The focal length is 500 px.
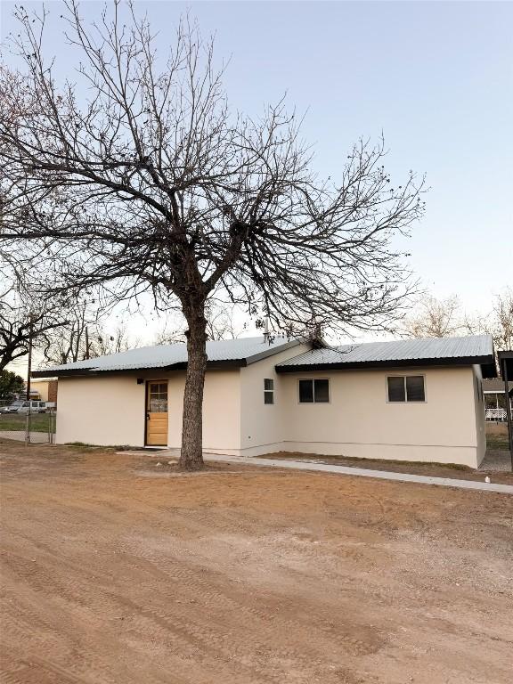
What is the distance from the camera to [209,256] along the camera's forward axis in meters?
10.9

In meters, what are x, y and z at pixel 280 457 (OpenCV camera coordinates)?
(0.71, 3.45, 15.04)

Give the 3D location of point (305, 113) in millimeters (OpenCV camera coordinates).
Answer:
(1010, -4667, 10266)

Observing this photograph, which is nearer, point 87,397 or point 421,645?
point 421,645

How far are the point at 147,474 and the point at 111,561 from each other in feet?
18.7

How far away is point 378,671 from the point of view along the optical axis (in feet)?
10.00

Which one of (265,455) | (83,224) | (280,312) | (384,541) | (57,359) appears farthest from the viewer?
(57,359)

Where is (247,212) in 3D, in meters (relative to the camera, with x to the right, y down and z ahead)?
(-0.20, -2.73, 10.58)

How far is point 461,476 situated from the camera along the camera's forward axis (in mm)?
12039

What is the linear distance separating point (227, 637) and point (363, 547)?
113 inches

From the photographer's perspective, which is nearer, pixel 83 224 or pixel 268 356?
pixel 83 224

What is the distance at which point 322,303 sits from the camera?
34.5ft

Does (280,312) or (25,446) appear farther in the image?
(25,446)

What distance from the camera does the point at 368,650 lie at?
131 inches

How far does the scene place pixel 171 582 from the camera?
454 centimetres

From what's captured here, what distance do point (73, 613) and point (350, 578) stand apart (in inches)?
101

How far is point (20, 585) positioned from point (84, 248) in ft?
23.9

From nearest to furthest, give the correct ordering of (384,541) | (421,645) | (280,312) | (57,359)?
(421,645) < (384,541) < (280,312) < (57,359)

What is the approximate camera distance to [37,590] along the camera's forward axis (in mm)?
4211

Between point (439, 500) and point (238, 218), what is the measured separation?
6630mm

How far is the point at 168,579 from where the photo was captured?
4.63 meters

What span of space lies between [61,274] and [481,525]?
28.0 feet

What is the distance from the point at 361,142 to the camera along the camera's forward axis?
10055 mm
